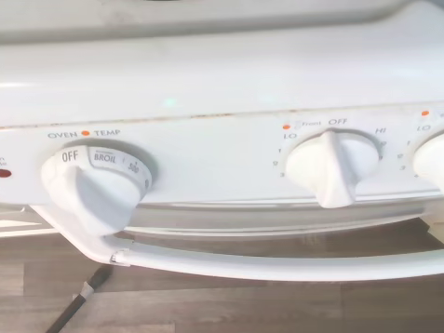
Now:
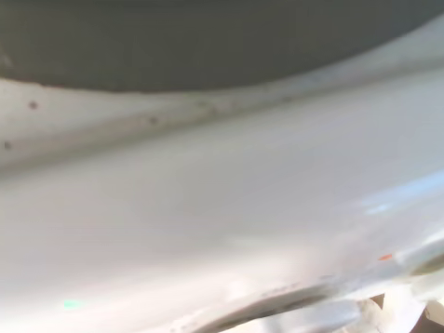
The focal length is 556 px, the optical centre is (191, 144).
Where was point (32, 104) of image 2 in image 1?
out of view
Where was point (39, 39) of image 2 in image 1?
out of view
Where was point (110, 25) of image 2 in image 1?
out of view
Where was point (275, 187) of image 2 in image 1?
out of view
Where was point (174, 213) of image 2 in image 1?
out of view
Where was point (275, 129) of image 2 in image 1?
out of view
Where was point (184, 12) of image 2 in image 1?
out of view
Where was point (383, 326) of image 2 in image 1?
out of view
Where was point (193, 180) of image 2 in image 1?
out of view
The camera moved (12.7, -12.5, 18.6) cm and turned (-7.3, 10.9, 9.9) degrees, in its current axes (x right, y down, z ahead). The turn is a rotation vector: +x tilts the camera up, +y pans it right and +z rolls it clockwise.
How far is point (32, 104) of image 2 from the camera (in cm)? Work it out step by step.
In image 1: out of view, so can't triangulate
Depth by eye ≈ 9.8 cm
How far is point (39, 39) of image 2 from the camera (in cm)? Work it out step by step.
In image 1: out of view, so can't triangulate
Depth by eye ≈ 9.4 cm
